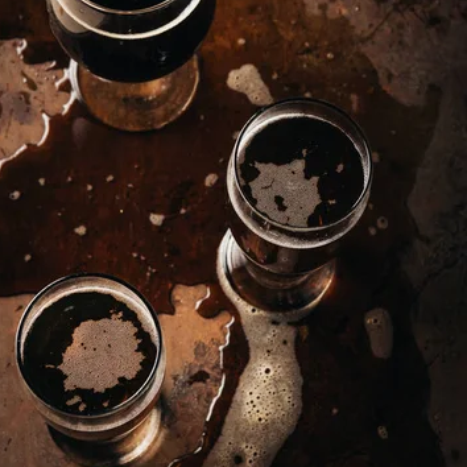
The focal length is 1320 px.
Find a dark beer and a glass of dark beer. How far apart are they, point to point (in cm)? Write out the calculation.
Dark beer: pixel (293, 203), depth ≈ 63.2 cm
Glass of dark beer: pixel (131, 3), depth ≈ 63.9 cm
Gap across the image ≈ 12.5 cm
Depth gap = 63.9 − 63.2 = 0.7 cm
Total distance = √(gap across the image² + depth gap²) = √(12.5² + 0.7²) = 12.5 cm
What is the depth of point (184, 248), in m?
0.679
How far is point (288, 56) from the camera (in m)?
0.709
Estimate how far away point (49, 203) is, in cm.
68.3
